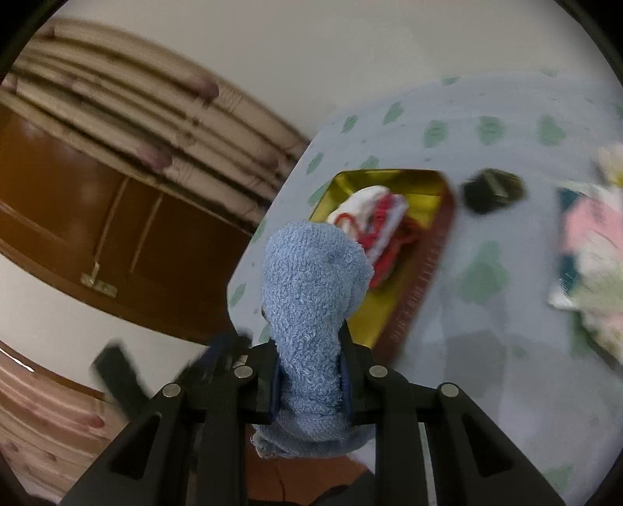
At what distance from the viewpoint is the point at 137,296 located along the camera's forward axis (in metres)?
0.784

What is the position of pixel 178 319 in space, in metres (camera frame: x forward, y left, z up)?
(0.895, 0.562, -0.235)

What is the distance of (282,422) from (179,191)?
765mm

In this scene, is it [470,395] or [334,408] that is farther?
[470,395]

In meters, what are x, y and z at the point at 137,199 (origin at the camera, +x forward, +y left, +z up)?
(0.713, 0.651, 0.245)

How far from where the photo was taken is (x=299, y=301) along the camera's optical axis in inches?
3.46

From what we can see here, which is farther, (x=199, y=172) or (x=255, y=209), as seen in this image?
(x=255, y=209)

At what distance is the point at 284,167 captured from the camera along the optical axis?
2.698 feet

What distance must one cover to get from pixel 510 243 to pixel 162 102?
0.888 m

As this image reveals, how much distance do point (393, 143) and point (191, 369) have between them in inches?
15.68

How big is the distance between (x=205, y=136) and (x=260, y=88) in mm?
233

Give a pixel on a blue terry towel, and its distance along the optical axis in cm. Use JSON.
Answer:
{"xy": [308, 288], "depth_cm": 8.9}

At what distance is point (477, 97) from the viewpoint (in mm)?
221

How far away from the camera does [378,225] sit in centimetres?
23.8

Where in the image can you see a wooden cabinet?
(97, 218)

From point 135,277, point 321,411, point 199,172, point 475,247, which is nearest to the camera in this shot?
point 321,411

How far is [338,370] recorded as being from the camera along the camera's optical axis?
0.276ft

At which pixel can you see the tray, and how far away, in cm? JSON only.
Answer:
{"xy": [413, 191], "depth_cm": 25.8}

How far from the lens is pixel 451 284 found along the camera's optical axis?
0.630 ft

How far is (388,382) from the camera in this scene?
69 millimetres
